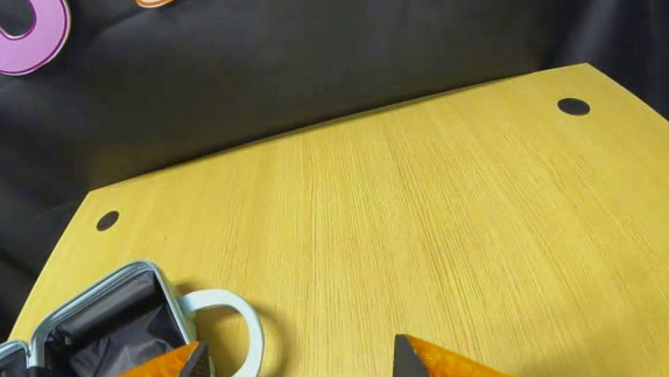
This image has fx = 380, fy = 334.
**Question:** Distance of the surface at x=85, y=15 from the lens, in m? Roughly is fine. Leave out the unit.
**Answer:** 0.44

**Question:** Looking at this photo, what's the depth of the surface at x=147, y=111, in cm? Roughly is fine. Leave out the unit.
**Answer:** 59

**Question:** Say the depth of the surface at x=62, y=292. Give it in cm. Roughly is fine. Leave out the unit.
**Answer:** 49

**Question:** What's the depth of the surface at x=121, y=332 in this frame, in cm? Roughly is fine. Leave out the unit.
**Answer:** 39

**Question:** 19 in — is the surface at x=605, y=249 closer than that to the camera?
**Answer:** Yes.

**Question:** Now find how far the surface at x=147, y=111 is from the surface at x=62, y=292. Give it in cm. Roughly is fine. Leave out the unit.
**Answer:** 39

